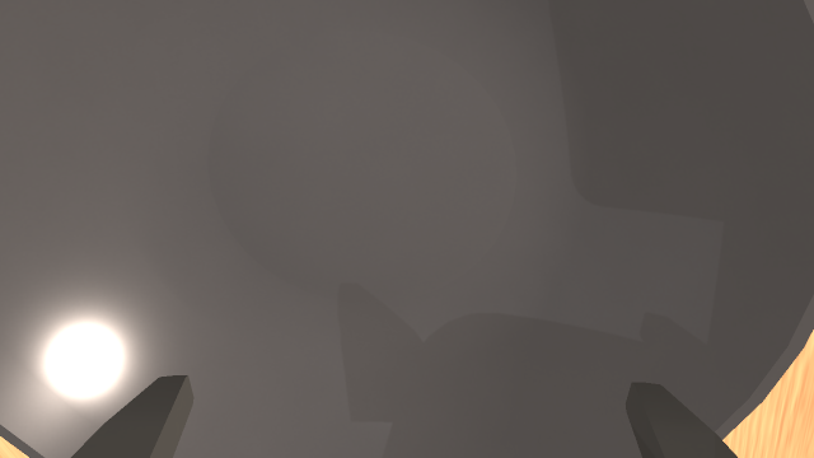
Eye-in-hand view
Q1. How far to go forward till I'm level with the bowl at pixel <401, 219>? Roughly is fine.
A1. 0.05 m

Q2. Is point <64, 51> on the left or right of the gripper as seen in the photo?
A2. left

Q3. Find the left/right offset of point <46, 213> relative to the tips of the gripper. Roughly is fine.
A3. left: 0.08 m

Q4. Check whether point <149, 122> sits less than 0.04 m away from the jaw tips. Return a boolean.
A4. false

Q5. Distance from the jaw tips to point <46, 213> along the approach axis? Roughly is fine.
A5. 0.04 m

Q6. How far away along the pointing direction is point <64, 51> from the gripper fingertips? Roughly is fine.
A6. 0.04 m

